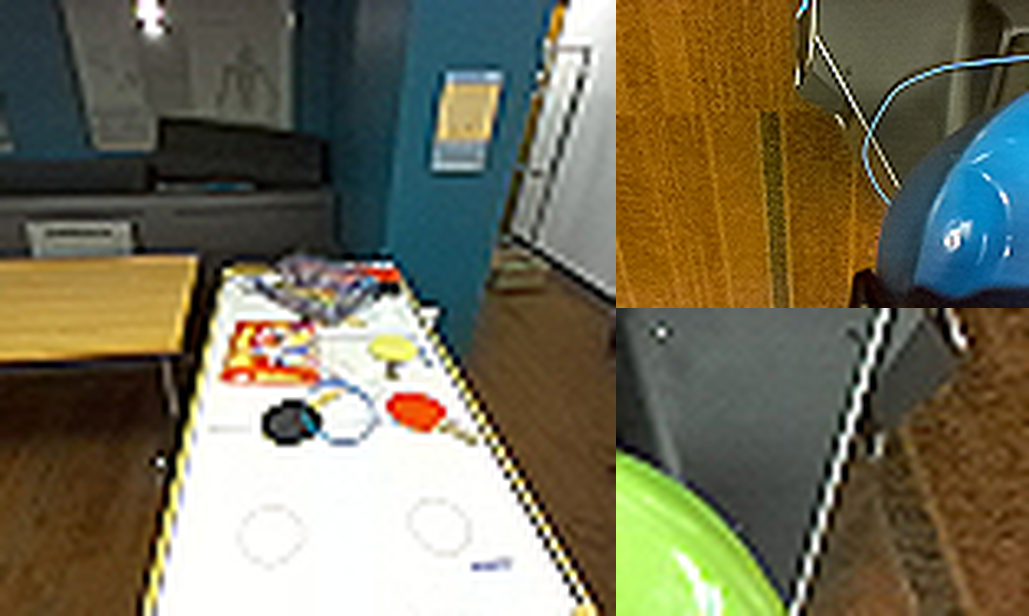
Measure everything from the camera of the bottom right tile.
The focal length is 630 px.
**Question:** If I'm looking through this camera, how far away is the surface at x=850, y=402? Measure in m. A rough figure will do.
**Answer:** 0.46

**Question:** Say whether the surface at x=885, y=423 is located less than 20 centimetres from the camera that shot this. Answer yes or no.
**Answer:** no

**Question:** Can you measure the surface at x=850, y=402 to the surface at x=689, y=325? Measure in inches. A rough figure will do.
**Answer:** 5

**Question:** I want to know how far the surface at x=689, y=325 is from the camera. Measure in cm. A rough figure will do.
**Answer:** 48

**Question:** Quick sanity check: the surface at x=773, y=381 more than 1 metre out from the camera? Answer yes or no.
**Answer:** no

